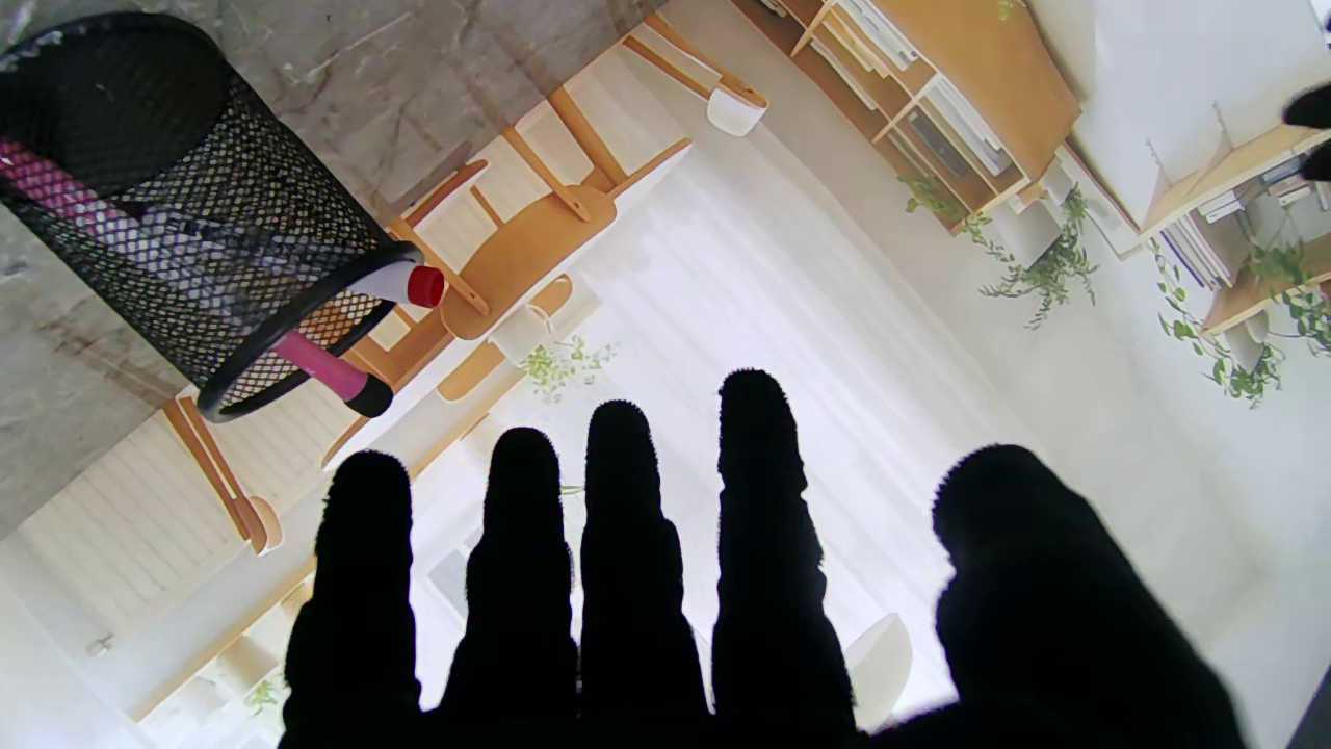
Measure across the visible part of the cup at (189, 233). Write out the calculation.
Real span ≈ 7.9 cm
Opposite edges: (113, 309), (293, 132)
Apparent span = sqrt((293 - 113)^2 + (309 - 132)^2) = 252 px
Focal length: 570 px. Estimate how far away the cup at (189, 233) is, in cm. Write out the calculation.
Distance = focal length * real span / apparent span = 570 * 7.9 / 252 = 17.9 cm
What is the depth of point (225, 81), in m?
0.188
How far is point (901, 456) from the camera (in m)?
0.498
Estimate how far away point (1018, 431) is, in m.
0.522
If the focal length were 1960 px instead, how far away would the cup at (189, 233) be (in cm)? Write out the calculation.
Distance = focal length * real span / apparent span = 1960 * 7.9 / 252 = 61.4 cm
